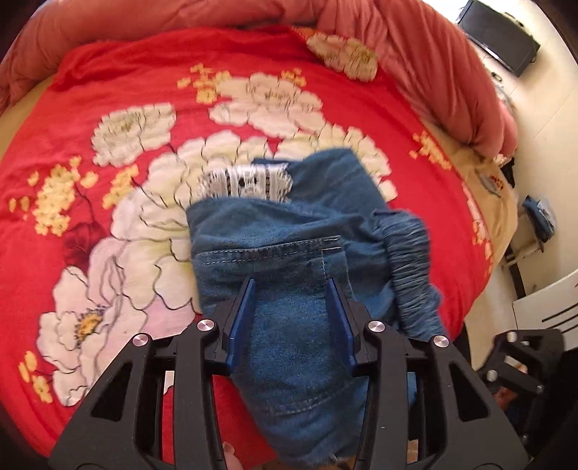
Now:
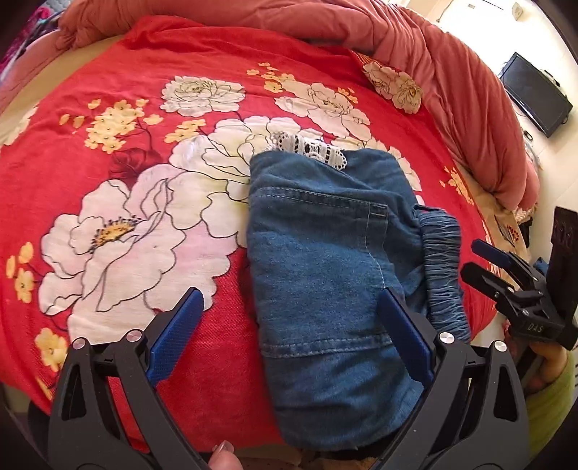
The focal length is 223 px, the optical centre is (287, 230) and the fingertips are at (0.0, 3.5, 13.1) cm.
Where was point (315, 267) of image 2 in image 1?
[273, 333]
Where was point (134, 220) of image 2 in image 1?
[100, 309]
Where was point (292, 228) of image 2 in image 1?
[242, 292]
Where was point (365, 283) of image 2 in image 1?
[327, 340]
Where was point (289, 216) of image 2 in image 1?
[235, 280]
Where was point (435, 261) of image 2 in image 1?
[404, 274]
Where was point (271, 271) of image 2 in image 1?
[231, 347]
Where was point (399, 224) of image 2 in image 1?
[359, 247]
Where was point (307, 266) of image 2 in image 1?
[265, 334]
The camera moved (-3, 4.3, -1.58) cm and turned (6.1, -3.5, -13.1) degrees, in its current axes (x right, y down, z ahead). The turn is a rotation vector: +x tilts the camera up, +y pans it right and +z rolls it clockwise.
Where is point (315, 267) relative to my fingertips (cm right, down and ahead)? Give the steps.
Match in image 1: (273, 333)
Lens distortion: small
Corrected for the turn = (273, 333) rotated by (-6.1, 3.5, 13.1) degrees = (259, 358)
Parallax in y = 358 - 267 = 91 px
Pixels from centre = 358 - 230 = 128 px
Depth = (focal length * move down - pixels from centre * move ahead) / parallax = (223 * 4.3 - 128 * (-1.58)) / 91 = (958.9 - (-202.24)) / 91 = 1161.14 / 91 = 12.8 cm
Right of the camera = (x - centre x) * depth / focal length = (315 - 287) * 12.8 / 223 = 1.6 cm
Down from the camera = (y - centre y) * depth / focal length = (267 - 230) * 12.8 / 223 = 2.1 cm
Offset = (right, down, depth) - fingertips = (1.6, 2.1, 12.8) - (0.0, 3.5, 13.1) = (1.6, -1.4, -0.3) cm
If I closed now, would that point be between the fingertips? maybe
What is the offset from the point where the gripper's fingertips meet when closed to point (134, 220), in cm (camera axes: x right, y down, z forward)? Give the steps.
Match in image 1: (100, 309)
Lens distortion: too large to triangulate
Depth ≈ 12.5 cm
Right of the camera ≈ -10.4 cm
Down from the camera ≈ -0.7 cm
Offset = (right, down, depth) - fingertips = (-10.4, -0.7, 12.5) - (0.0, 3.5, 13.1) = (-10.4, -4.2, -0.6) cm
If I closed now, would that point be between the fingertips? no
